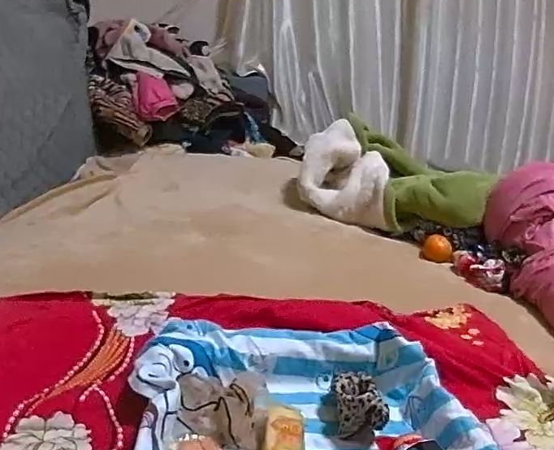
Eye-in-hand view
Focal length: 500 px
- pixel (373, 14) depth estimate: 255cm
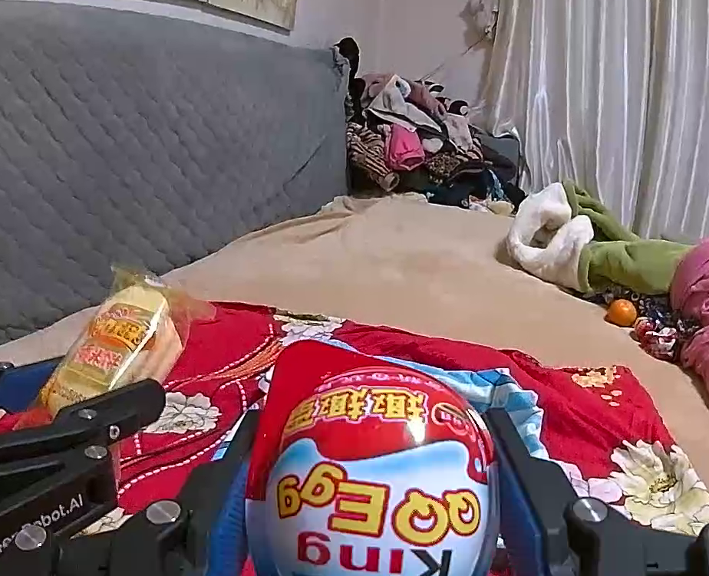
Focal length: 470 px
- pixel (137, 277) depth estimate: 21cm
